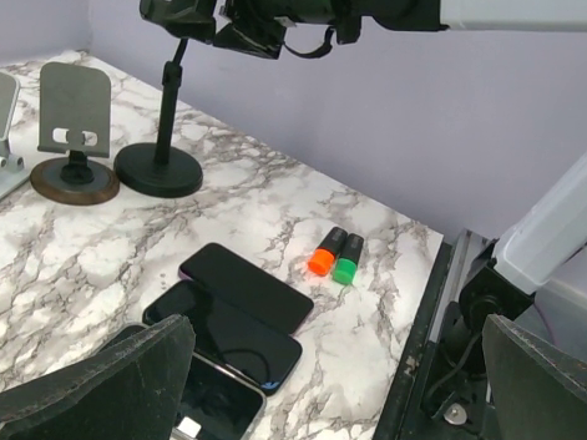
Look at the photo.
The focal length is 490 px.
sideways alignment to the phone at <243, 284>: left: 4.8 inches
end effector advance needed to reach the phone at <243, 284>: 10.0 inches
